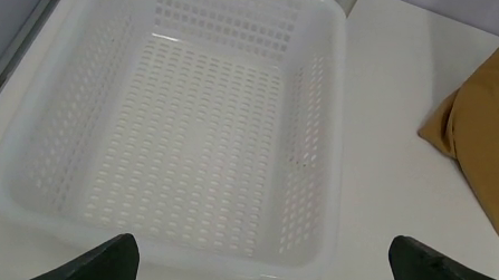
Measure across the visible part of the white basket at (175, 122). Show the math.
True span ≈ 26.6 cm
Edge pixels: (38, 74), (340, 152)
Span in pixels = √((340 − 38)² + (152 − 74)²) = 312 px
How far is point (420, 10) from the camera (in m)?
0.717
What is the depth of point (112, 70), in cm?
46.5
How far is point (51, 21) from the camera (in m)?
0.508
